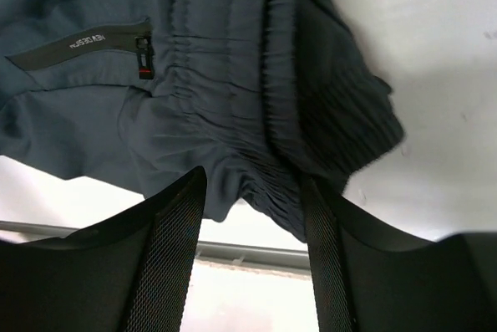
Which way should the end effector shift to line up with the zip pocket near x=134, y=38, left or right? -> left
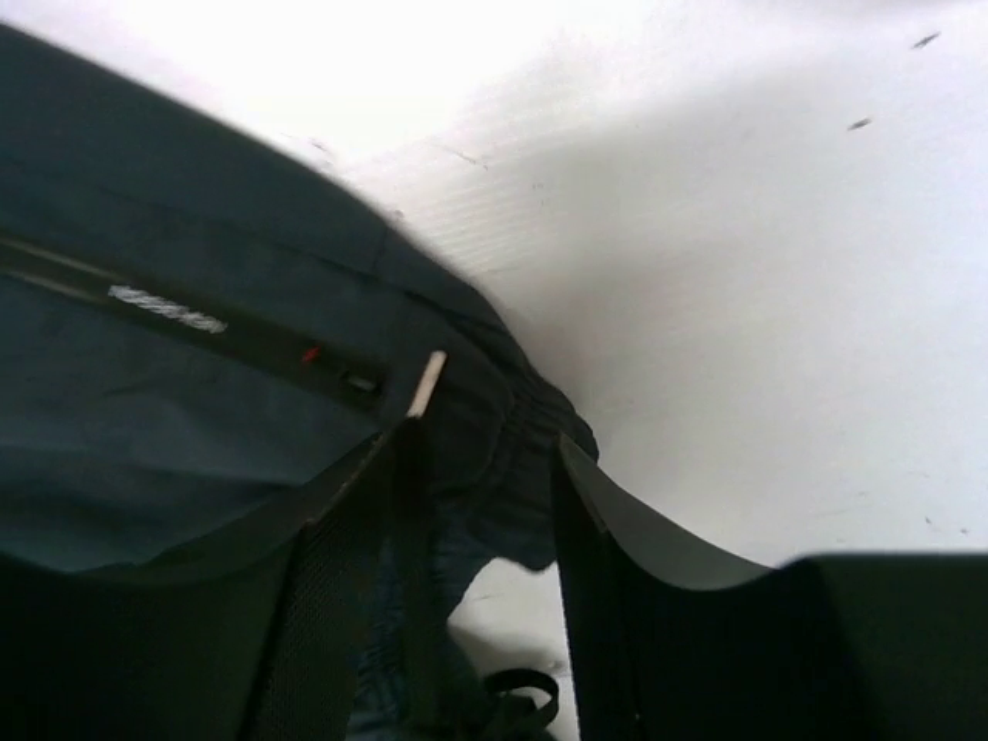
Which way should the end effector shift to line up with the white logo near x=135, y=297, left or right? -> left
